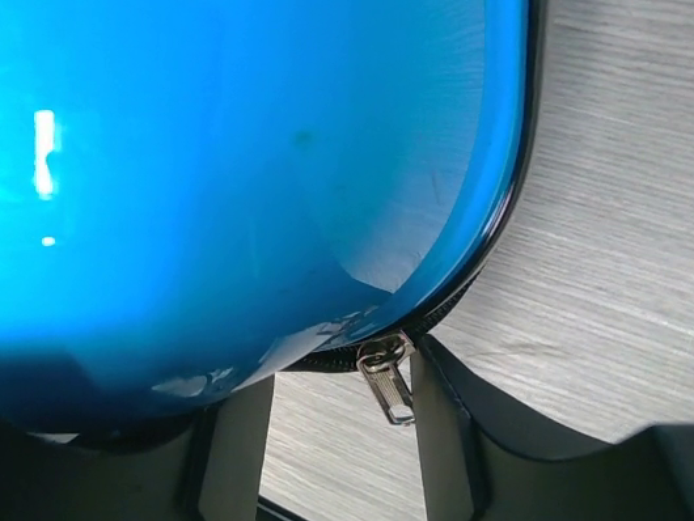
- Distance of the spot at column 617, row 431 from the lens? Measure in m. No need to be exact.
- 0.23 meters.
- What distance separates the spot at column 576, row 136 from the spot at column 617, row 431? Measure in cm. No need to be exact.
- 13 centimeters.
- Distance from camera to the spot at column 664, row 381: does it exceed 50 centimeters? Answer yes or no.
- No.
